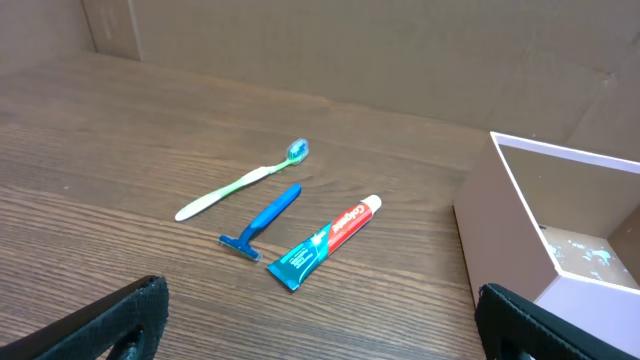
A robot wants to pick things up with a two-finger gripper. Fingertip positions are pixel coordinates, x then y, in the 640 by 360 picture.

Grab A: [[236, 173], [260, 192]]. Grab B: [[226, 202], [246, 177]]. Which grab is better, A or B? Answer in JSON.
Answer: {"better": "A", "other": "slips"}

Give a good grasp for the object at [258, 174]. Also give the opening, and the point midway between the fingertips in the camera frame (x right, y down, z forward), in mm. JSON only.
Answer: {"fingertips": [[244, 170], [267, 187]], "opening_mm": 41, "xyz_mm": [-77, -3, 383]}

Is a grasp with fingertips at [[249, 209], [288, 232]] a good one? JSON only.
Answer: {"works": true}

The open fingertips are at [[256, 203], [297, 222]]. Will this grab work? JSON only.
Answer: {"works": true}

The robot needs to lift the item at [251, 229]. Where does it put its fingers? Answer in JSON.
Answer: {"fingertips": [[257, 209], [283, 227]]}

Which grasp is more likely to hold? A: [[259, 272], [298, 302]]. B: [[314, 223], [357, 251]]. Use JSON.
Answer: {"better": "B", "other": "slips"}

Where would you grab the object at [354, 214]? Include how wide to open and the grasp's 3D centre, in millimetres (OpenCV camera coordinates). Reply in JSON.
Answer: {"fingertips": [[316, 226], [351, 250]], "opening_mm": 44, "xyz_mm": [12, 56, 321]}

